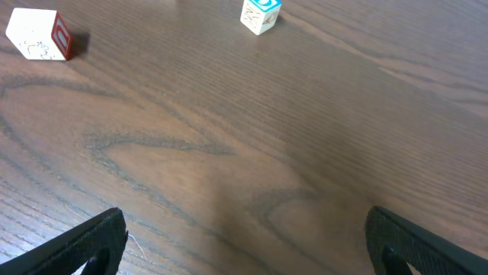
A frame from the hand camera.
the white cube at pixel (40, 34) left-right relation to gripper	left
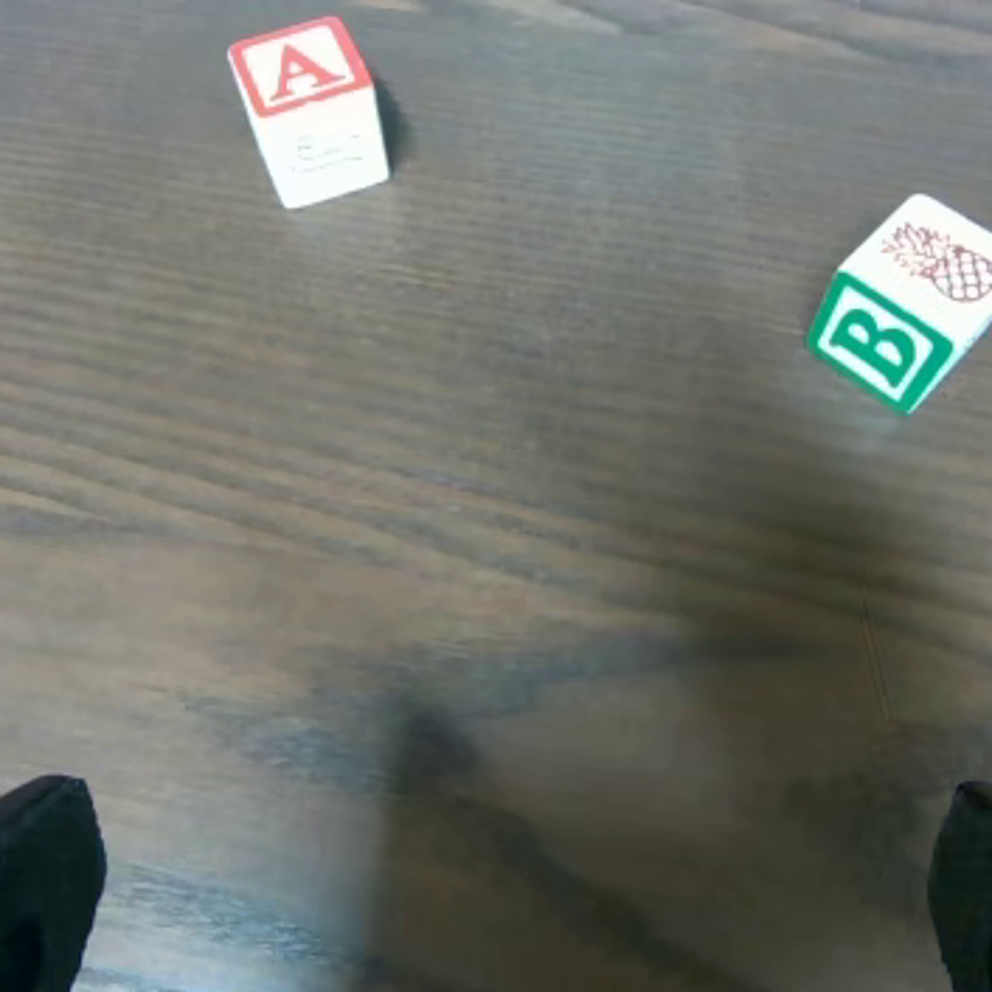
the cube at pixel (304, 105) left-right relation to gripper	left
